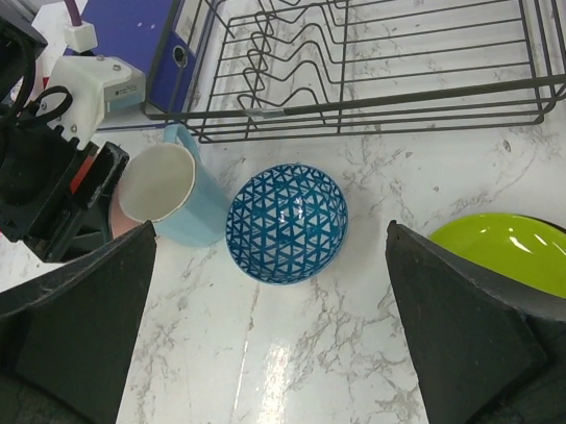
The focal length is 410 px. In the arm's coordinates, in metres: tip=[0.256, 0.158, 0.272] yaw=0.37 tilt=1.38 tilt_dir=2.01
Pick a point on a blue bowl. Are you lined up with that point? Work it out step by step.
Blue bowl: pixel (287, 224)
Where the gripper would land, going straight down: (368, 333)
Offset right in the image: about -0.069 m
Offset up in the image: about 0.110 m
Image right, in the arm's axes = (cos(yaw), sin(yaw)) = (cos(0.37), sin(0.37)) = (0.932, 0.362)
Image up, in the arm's axes = (-sin(yaw), cos(yaw)) = (-0.362, 0.932)
Move = offset right * image right + offset up * image up = -0.069 * (0.932, 0.362) + 0.110 * (-0.362, 0.932) = (-0.104, 0.078) m
New position = tip + move = (0.256, 0.158) + (-0.104, 0.078) = (0.152, 0.236) m
Length of the move = sqrt((-0.104)^2 + 0.078^2) = 0.130 m
Lined up (within 0.02 m)? 0.130 >= 0.02, so no
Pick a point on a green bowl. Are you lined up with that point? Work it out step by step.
Green bowl: pixel (526, 255)
Where the gripper would land, going straight down: (368, 333)
Offset right in the image: about 0.139 m
Offset up in the image: about 0.050 m
Image right, in the arm's axes = (cos(yaw), sin(yaw)) = (cos(0.37), sin(0.37)) = (0.932, 0.362)
Image up, in the arm's axes = (-sin(yaw), cos(yaw)) = (-0.362, 0.932)
Move = offset right * image right + offset up * image up = 0.139 * (0.932, 0.362) + 0.050 * (-0.362, 0.932) = (0.111, 0.097) m
New position = tip + move = (0.256, 0.158) + (0.111, 0.097) = (0.367, 0.255) m
Length of the move = sqrt(0.111^2 + 0.097^2) = 0.147 m
Lined up (within 0.02 m)? 0.147 >= 0.02, so no
